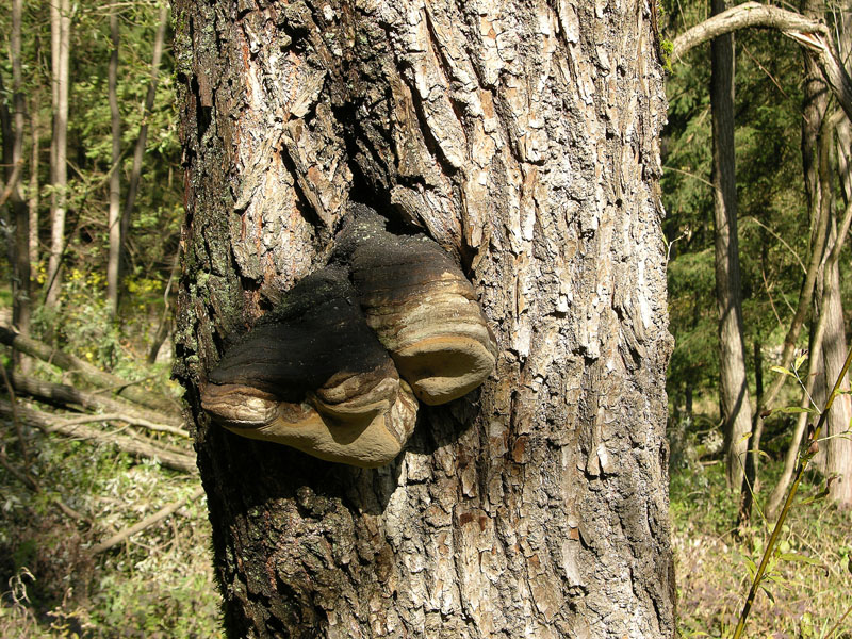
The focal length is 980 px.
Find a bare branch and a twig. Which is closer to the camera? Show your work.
Bare branch: pixel (146, 522), depth: about 370.7 cm
Twig: pixel (127, 421), depth: about 411.7 cm
Depths: 370.7 < 411.7
Answer: bare branch
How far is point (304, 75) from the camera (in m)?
1.859
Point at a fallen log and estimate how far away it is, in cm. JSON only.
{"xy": [95, 405], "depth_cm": 415.4}
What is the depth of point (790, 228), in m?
5.798
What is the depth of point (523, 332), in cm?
186.2
